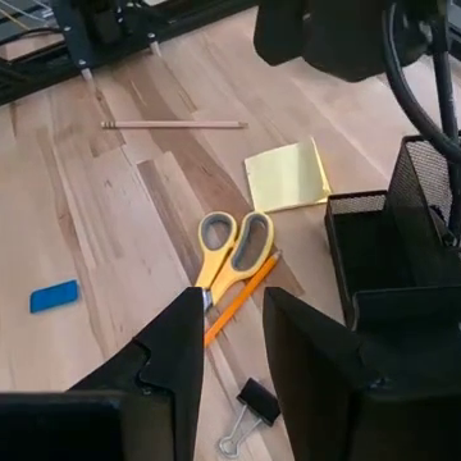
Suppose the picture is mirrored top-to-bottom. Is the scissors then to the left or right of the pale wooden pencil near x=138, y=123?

right

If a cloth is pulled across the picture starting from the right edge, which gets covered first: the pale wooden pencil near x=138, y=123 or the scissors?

the scissors

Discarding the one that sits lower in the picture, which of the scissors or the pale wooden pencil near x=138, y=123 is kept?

the pale wooden pencil

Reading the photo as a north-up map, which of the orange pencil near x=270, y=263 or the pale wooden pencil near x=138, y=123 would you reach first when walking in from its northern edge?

the pale wooden pencil

